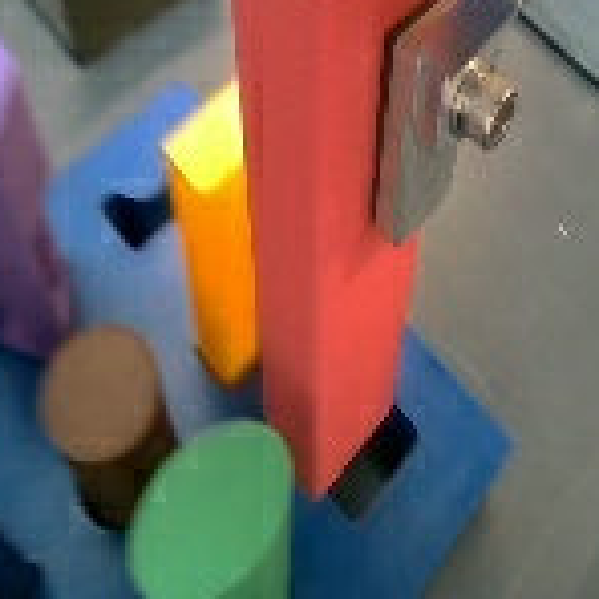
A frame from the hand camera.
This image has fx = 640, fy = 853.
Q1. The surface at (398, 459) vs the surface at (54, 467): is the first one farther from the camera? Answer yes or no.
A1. yes

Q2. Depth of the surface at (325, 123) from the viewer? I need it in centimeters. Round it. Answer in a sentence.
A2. The distance between the lens and the surface at (325, 123) is 12cm.

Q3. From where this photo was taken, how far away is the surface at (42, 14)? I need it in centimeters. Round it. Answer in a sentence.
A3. From the viewpoint of this photo, the surface at (42, 14) is 44cm away.

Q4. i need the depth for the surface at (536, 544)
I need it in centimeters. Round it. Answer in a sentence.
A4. Relative to the camera, the surface at (536, 544) sits at a depth of 30cm.

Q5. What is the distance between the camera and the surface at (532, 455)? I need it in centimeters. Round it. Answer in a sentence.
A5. Relative to the camera, the surface at (532, 455) sits at a depth of 32cm.

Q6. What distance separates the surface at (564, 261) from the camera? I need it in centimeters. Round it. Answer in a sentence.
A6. From the viewpoint of this photo, the surface at (564, 261) is 37cm away.

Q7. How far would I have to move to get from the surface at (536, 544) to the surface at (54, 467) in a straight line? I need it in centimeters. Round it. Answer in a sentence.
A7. Taking depth into account, the surface at (536, 544) and the surface at (54, 467) are 22cm apart.

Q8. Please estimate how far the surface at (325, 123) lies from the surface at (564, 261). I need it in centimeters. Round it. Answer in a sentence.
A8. The distance from the surface at (325, 123) to the surface at (564, 261) is 29cm.

